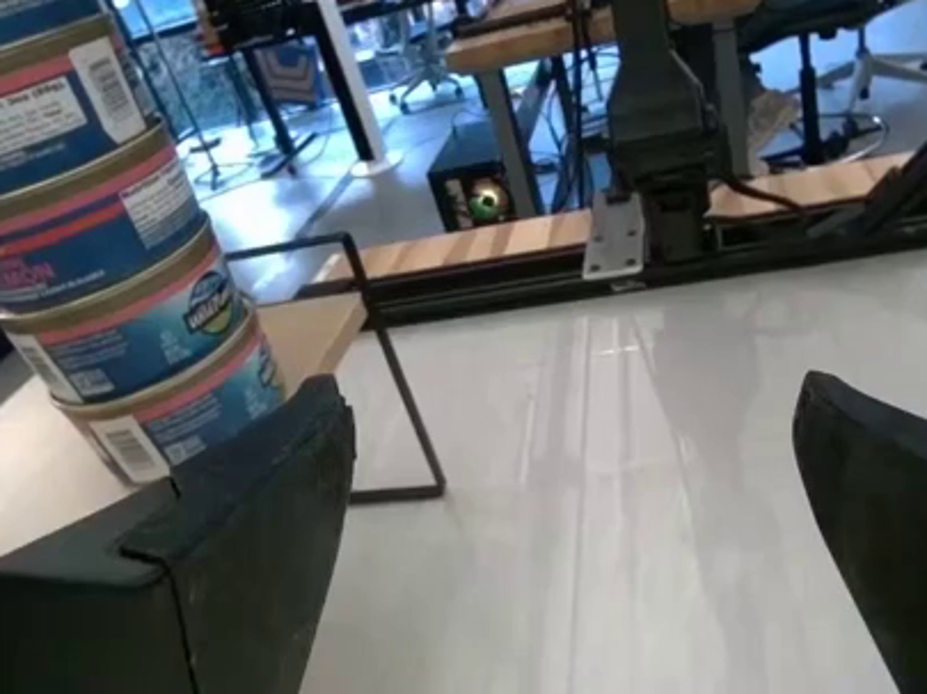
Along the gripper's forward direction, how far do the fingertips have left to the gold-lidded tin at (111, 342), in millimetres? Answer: 144mm
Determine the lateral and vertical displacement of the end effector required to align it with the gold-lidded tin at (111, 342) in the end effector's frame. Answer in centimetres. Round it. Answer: left by 15cm, down by 5cm
